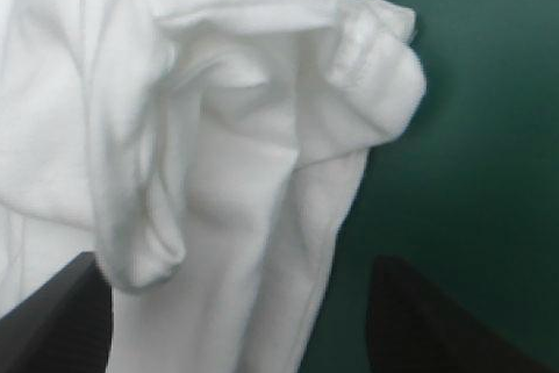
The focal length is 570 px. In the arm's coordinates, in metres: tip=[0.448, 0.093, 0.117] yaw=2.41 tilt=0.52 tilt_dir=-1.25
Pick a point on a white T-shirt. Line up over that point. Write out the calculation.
White T-shirt: at (213, 150)
Going straight down, the gripper lands at: (294, 254)
Offset right in the picture ~ -0.018 m
Offset up in the picture ~ 0.027 m
Picture right, in the arm's axes = (cos(yaw), sin(yaw)) = (cos(2.41), sin(2.41)) = (-0.744, 0.668)
Picture up, in the arm's axes = (-sin(yaw), cos(yaw)) = (-0.668, -0.744)
Move = offset right * picture right + offset up * picture up = -0.018 * (-0.744, 0.668) + 0.027 * (-0.668, -0.744) = (-0.005, -0.032) m
Goal = tip + move = (0.448, 0.093) + (-0.005, -0.032) = (0.443, 0.061) m
Length of the move = sqrt((-0.005)**2 + (-0.032)**2) = 0.032 m
Lined up already (within 0.02 m)? 0.032 >= 0.02, so no
